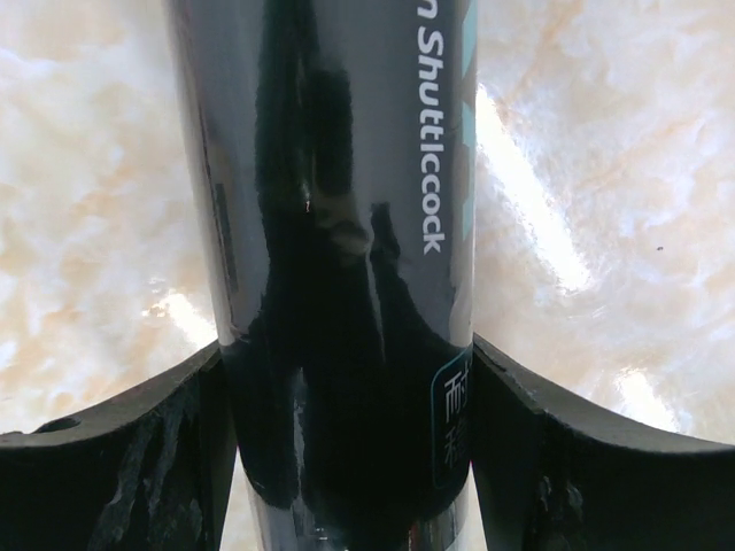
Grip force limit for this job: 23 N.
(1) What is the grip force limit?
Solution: The grip force limit is 23 N.
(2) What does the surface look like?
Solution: shiny, cream and tan marbled
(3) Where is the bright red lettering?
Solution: There is no bright red lettering; the large printed word is pale.
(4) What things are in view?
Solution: a dark shuttlecock tube and two black gripper fingers
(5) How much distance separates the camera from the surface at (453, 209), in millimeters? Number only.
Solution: 95
